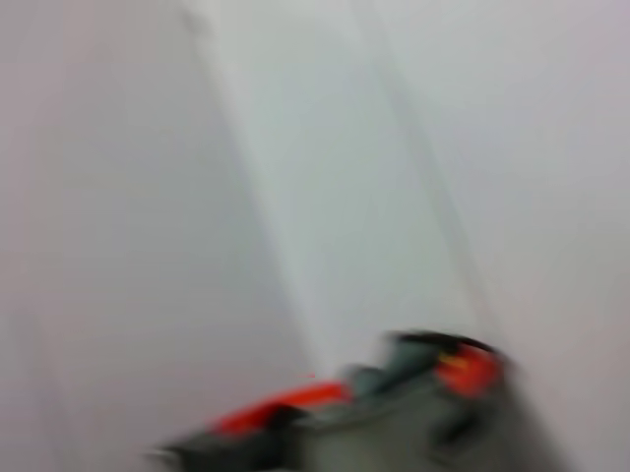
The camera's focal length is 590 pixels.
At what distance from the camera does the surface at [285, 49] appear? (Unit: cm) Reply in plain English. 87.6 cm.
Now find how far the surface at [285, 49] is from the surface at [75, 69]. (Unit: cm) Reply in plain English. Approximately 30.4 cm.
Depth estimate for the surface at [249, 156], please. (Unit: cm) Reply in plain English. Roughly 100.1 cm.
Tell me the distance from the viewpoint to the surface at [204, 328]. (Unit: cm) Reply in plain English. About 85.9 cm.
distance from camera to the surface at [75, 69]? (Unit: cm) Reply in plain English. Looks like 86.7 cm.
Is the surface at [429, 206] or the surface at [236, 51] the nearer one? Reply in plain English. the surface at [429, 206]
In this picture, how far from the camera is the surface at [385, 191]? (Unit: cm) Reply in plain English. Around 77.1 cm.
